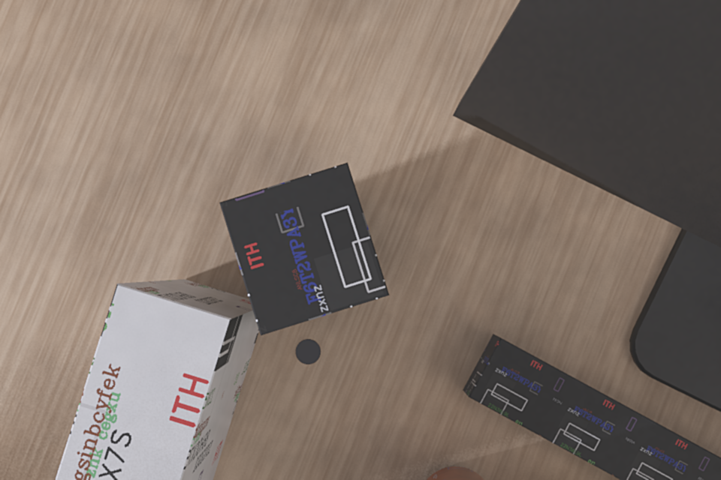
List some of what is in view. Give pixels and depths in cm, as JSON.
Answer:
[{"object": "coin", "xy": [308, 351], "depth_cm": 71.7}]

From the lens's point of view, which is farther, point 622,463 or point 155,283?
point 622,463

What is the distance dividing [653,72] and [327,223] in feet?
0.725

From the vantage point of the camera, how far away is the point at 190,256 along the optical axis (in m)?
0.721

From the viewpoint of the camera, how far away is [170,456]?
518 mm

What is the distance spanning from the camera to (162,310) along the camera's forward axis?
52.0cm

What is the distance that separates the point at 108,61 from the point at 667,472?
1.579ft

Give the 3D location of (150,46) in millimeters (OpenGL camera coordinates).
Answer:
(-150, 139, -725)

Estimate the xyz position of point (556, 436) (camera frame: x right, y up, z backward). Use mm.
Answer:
(131, -132, -677)

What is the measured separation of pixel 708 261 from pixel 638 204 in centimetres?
16.6

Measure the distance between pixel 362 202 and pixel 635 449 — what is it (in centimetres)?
25.2

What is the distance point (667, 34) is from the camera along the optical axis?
30.0 centimetres

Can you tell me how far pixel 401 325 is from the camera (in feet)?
2.360

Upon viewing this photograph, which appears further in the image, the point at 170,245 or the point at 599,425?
the point at 170,245

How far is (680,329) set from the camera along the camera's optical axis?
2.326 feet

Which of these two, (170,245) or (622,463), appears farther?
(170,245)

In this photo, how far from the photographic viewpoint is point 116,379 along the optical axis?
519 millimetres

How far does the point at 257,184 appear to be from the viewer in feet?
2.369
